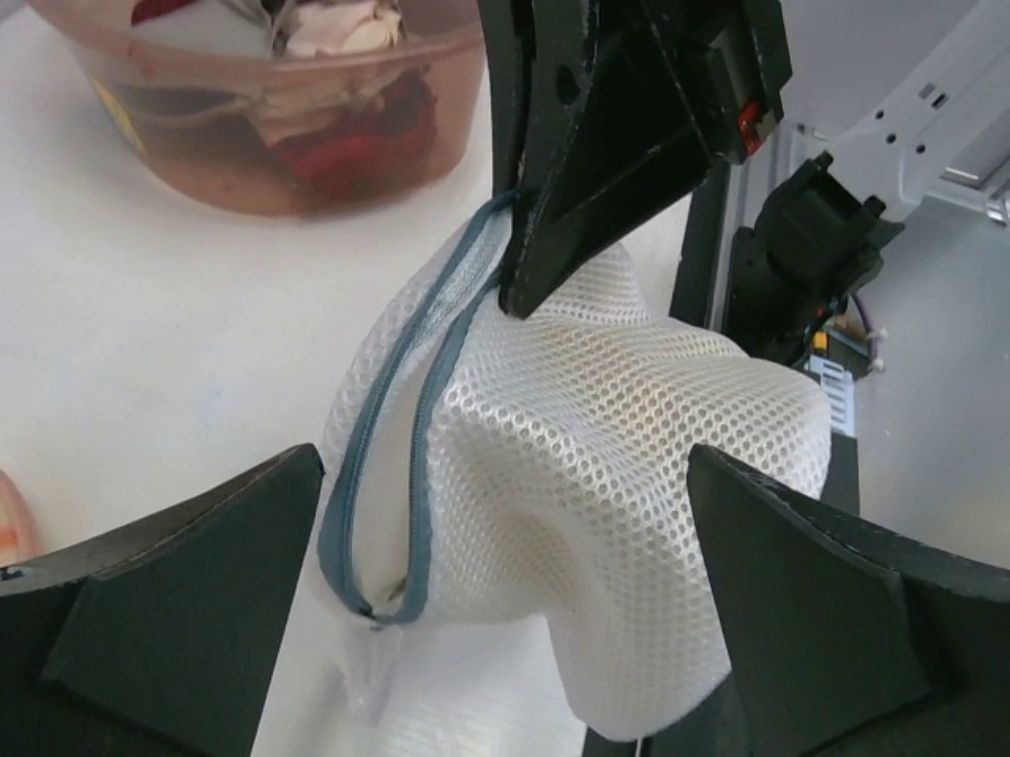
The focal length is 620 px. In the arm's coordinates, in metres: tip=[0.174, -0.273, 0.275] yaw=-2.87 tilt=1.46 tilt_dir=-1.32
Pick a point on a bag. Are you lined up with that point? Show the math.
Bag: at (507, 453)
Going straight down, the gripper lands at: (480, 532)
Offset right in the image ≈ 0.005 m
Offset up in the image ≈ 0.013 m
Image right, in the arm's axes = (cos(yaw), sin(yaw)) = (cos(-2.87), sin(-2.87)) = (-0.963, -0.268)
Image up, in the arm's axes = (-sin(yaw), cos(yaw)) = (0.268, -0.963)
Move = offset right · image right + offset up · image up = 0.005 · (-0.963, -0.268) + 0.013 · (0.268, -0.963) = (-0.001, -0.014) m
Target = tip + move = (0.174, -0.273) + (-0.001, -0.014) = (0.173, -0.287) m
Length of the move = √((-0.001)² + (-0.014)²) = 0.014 m
Lined up (within 0.02 m)? 0.014 < 0.02, so yes
